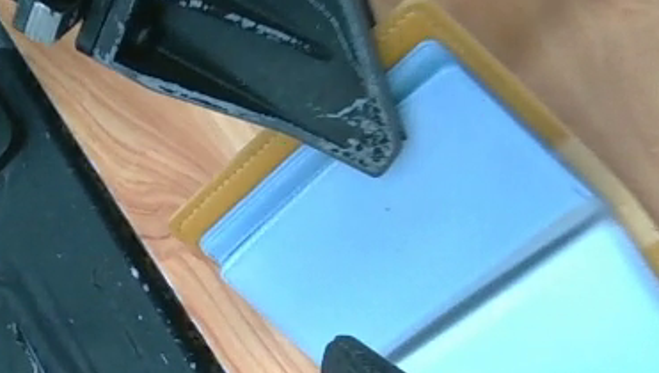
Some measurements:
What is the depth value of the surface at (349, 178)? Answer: Roughly 21.9 cm
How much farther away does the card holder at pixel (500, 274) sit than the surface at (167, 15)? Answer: Roughly 3.2 cm
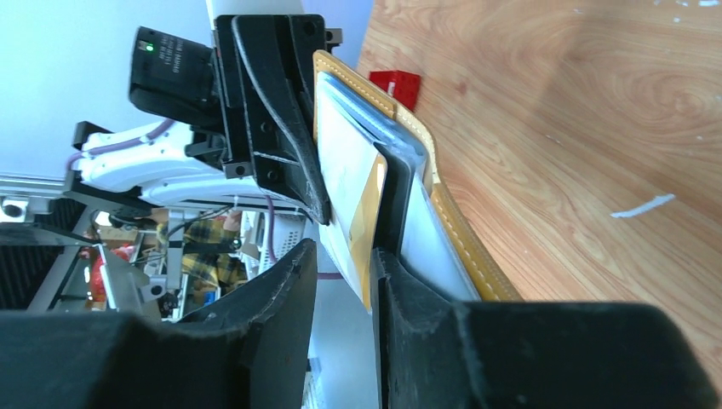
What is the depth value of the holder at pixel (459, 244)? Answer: Roughly 10.1 cm
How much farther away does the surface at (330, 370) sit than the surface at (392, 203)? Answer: Roughly 52.7 cm
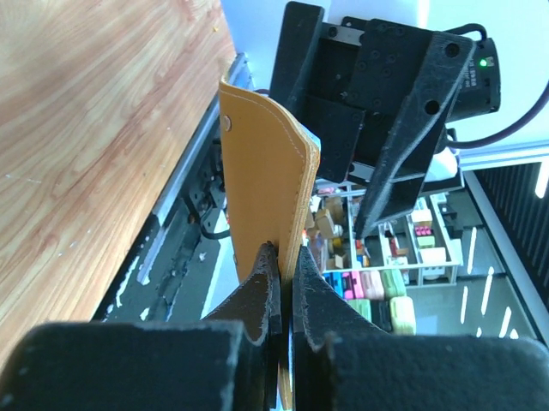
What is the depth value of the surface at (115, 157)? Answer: Roughly 28.8 cm
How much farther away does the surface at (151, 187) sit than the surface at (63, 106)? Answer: Roughly 8.9 cm
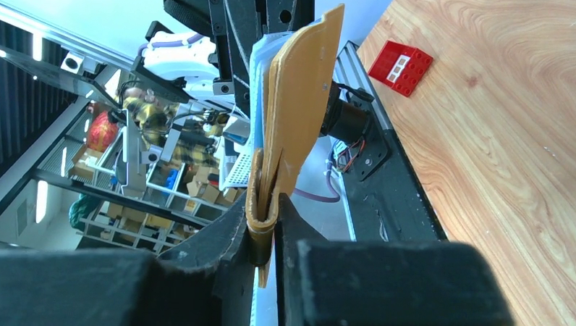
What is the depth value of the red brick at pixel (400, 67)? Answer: Roughly 45.2 cm
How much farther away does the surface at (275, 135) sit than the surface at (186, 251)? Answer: Roughly 4.4 cm
